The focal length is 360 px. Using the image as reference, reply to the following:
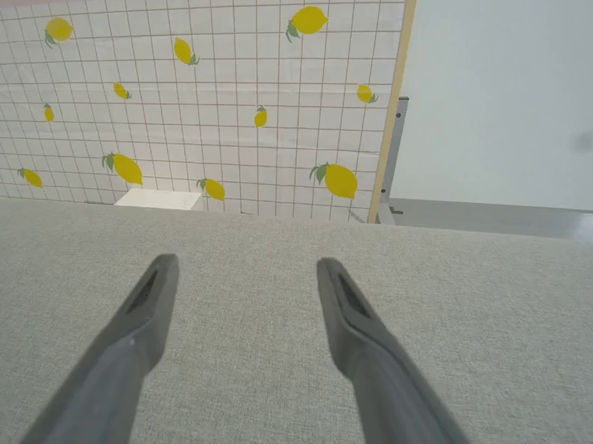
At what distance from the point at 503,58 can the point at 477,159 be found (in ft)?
0.855

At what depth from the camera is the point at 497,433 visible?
8.85 inches

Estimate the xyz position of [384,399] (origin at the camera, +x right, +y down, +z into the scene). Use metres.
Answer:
(0.016, 0.033, 0.069)

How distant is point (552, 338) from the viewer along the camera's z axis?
0.300 meters

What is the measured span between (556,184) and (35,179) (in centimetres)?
153.8

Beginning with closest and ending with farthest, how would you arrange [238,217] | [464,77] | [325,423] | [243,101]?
[325,423] → [238,217] → [243,101] → [464,77]

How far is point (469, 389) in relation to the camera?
0.812 ft

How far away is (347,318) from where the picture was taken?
86mm

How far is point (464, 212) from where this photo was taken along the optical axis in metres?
1.171

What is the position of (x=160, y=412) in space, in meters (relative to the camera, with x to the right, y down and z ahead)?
(-0.083, 0.118, 0.207)

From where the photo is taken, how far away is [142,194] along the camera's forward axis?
39.03 inches

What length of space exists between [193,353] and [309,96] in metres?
0.720

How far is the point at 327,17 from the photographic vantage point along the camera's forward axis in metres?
0.771

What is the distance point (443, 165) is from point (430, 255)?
2.596 ft

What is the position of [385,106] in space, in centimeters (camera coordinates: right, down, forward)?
(19.4, -25.5, 85.1)

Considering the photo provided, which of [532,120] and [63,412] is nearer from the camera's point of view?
[63,412]

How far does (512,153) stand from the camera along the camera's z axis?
42.44 inches

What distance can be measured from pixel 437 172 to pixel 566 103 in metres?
0.329

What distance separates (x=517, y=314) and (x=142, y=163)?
3.024 feet

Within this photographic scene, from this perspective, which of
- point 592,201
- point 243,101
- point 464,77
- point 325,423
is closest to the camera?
point 325,423

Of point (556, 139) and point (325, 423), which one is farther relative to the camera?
point (556, 139)

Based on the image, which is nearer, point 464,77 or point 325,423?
point 325,423

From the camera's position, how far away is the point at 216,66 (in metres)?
0.829
